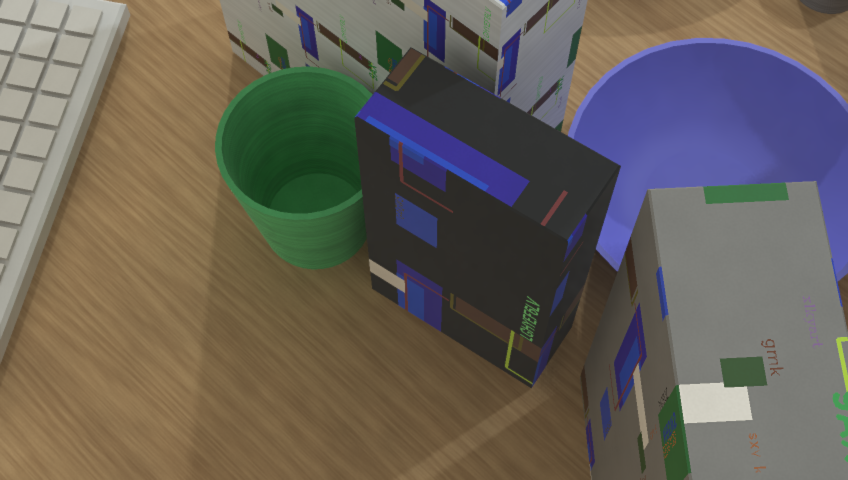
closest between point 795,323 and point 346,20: point 795,323
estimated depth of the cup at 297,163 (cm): 62.4
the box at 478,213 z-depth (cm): 46.2
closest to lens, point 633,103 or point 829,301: point 829,301
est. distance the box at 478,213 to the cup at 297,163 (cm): 18.5
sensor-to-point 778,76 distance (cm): 62.5
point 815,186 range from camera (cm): 41.1
